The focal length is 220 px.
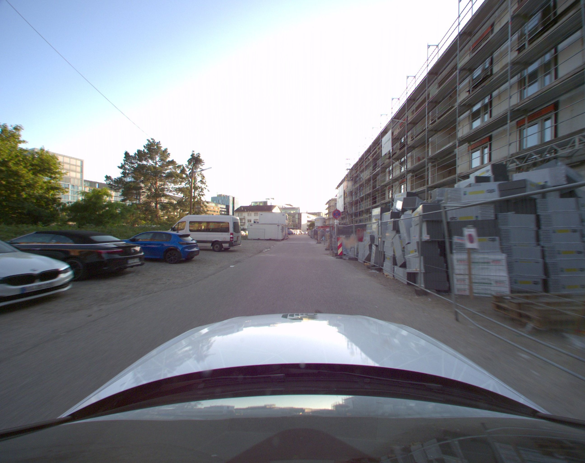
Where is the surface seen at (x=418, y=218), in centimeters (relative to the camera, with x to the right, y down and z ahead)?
(302, -29, 542)

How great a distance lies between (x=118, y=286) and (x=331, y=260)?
9086 millimetres

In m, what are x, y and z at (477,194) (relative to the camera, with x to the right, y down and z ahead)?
(4.35, -0.84, 5.26)

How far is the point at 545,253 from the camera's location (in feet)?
18.1

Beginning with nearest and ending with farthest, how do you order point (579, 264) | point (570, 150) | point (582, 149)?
1. point (579, 264)
2. point (570, 150)
3. point (582, 149)

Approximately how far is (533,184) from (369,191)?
23.4 metres

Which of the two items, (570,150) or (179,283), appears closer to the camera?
(179,283)

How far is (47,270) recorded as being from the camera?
4.64m

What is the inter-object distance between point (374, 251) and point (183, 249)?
8.62 meters

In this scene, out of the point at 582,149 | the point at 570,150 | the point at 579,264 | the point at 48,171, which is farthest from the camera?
the point at 48,171

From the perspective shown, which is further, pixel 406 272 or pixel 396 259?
pixel 396 259

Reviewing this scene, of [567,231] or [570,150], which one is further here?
[570,150]

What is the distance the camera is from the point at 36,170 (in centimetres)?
1837

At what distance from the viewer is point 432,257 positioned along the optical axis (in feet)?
17.9

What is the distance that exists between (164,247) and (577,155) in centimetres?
1628

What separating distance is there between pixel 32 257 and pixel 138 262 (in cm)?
261

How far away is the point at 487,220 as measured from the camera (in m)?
5.26

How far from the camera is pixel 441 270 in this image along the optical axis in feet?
17.7

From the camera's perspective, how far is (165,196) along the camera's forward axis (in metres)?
37.2

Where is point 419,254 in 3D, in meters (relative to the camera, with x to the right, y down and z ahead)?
(3.20, 0.62, 5.69)

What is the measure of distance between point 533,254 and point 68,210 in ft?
103

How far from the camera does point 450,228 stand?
543 cm

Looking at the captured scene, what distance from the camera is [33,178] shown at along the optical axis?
16.6 m
